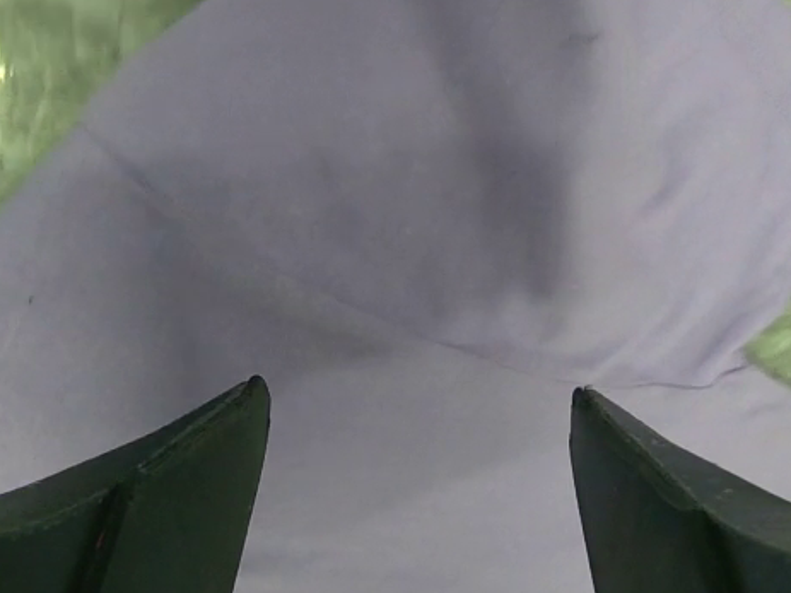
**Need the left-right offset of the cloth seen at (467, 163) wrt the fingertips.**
Right: 1.1 cm.

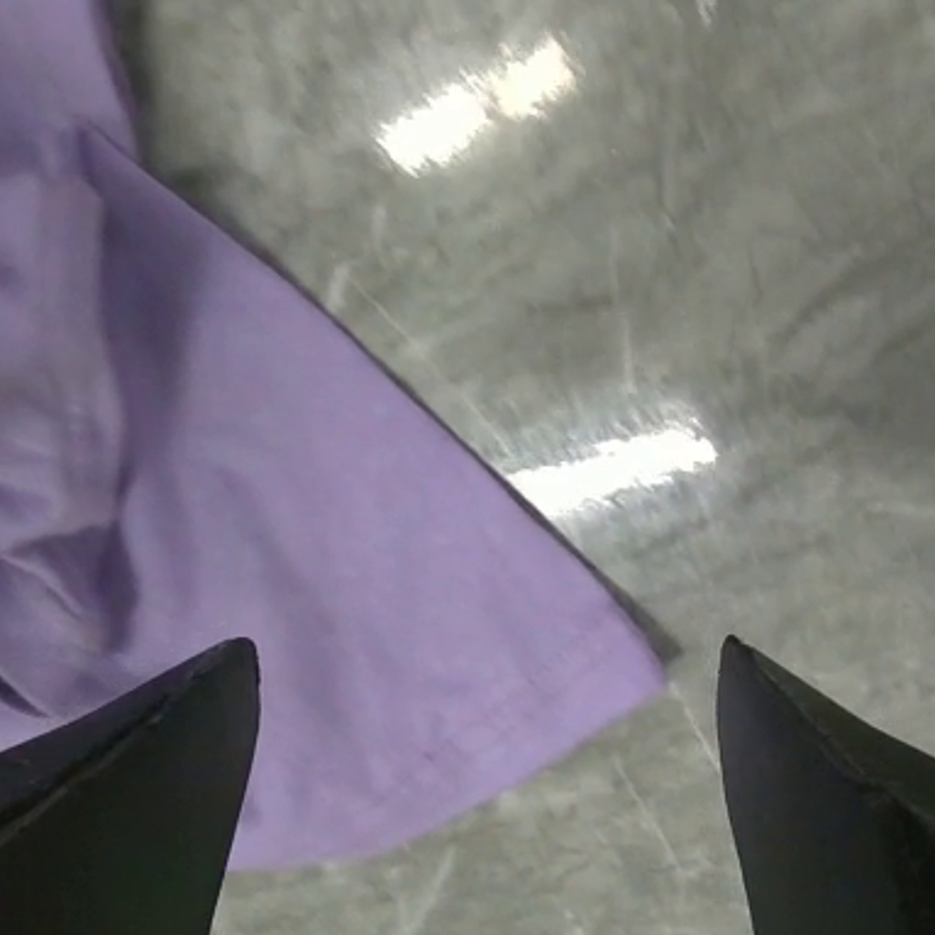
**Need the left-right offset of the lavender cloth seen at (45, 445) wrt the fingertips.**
Left: 9.2 cm.

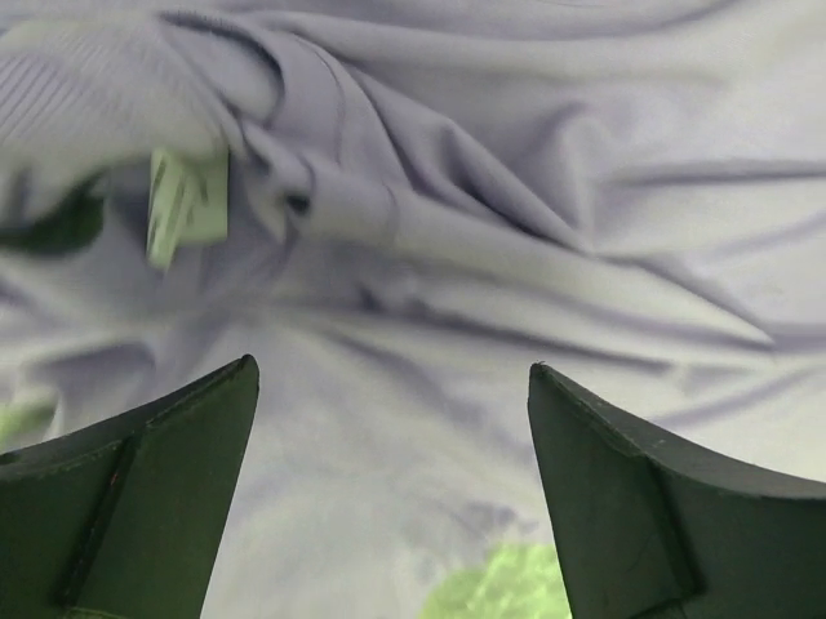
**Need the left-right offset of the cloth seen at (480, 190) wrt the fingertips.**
Right: 2.9 cm.

